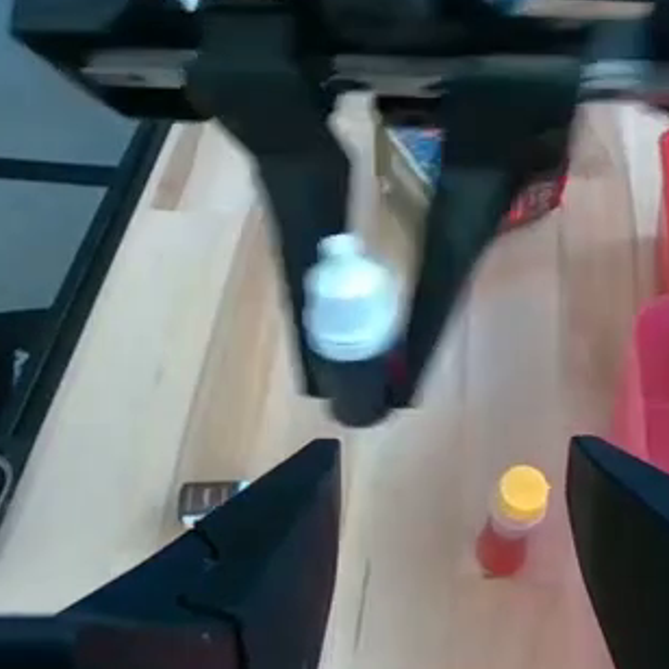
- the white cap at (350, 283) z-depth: 13.8 cm
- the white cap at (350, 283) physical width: 1.8 cm
